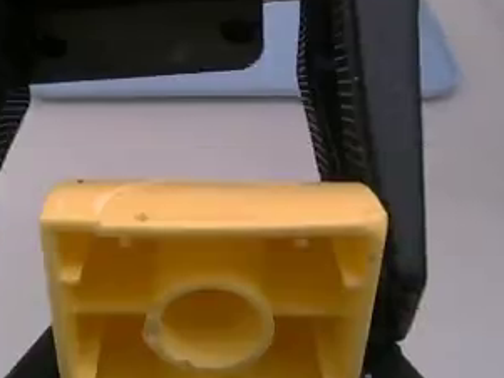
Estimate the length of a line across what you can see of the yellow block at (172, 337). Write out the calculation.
Actual size: about 3.2 cm
Edge pixels: (56, 337), (367, 337)
Apparent size = 367 - 56 = 311 px
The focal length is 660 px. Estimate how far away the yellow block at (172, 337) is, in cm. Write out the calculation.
Depth = focal length * actual size / apparent size = 660 * 3.2 / 311 = 6.8 cm
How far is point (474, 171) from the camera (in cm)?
49.3
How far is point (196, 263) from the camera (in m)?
0.07
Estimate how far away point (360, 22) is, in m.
0.08
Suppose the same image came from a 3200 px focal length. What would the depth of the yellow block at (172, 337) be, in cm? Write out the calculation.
Depth = focal length * actual size / apparent size = 3200 * 3.2 / 311 = 32.9 cm
